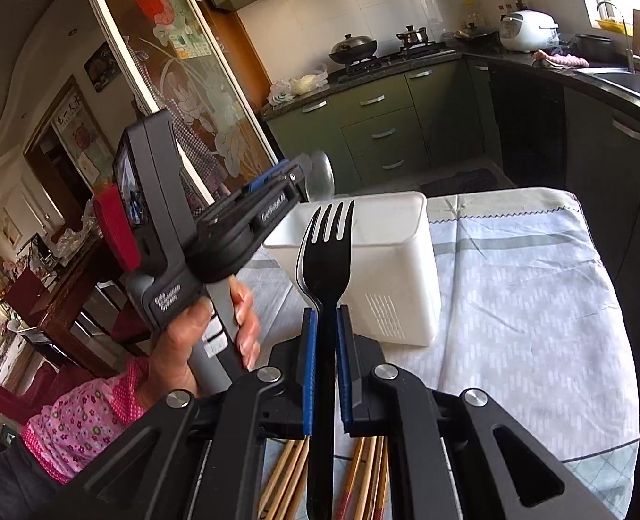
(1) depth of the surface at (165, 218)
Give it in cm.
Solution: 13.5 cm
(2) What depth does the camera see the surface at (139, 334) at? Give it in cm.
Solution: 109.9 cm
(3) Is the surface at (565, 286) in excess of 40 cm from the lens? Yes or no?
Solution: no
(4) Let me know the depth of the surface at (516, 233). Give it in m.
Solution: 0.339 m
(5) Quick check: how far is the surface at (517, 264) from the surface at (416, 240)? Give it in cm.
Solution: 21.5 cm
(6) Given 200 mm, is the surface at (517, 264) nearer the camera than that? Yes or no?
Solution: no
